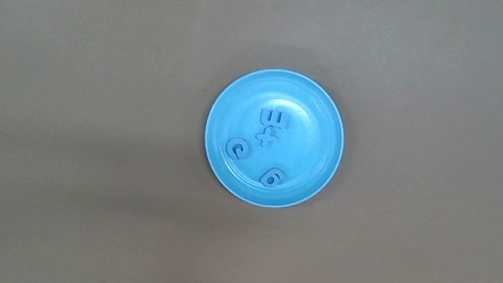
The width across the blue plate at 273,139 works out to 19.5 centimeters.
